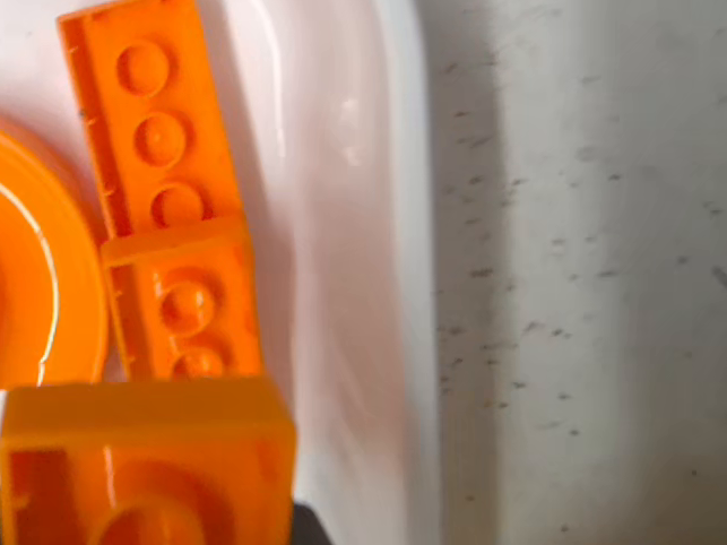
Q1. Which has more distance from the camera: pixel x=210, y=95 or pixel x=600, y=321?
A1. pixel x=600, y=321

Q2. Taking 0.09 m as the threshold, is pixel x=126, y=80 beyond it from the camera?
A2. yes

Q3. Tell me the distance from the camera to pixel x=182, y=538. (in m)
A3. 0.078 m

Q4. Pixel x=164, y=356 — depth (m)?
A4. 0.177 m

Q5. Along the viewing direction, how far away is pixel x=533, y=292 (m)?
A5. 0.210 m

Q6. From this vantage point, how far off is pixel x=652, y=27 (m)?
A6. 0.196 m

